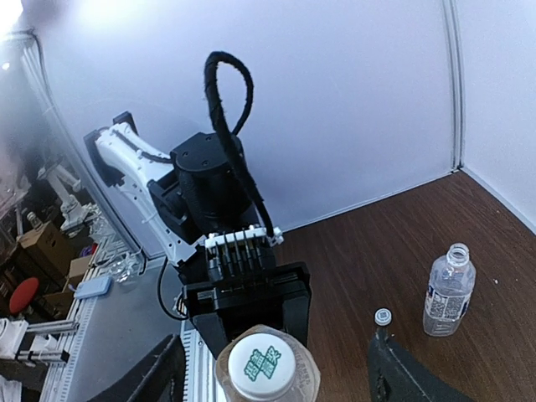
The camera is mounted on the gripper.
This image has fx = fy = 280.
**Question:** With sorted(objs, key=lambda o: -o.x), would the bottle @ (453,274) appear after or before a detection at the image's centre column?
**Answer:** Before

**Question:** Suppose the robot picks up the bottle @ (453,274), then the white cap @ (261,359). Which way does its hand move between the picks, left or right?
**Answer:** Left

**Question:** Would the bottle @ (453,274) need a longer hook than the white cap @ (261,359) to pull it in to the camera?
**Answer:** Yes

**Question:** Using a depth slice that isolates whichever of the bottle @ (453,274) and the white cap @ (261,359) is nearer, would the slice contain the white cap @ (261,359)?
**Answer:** Yes

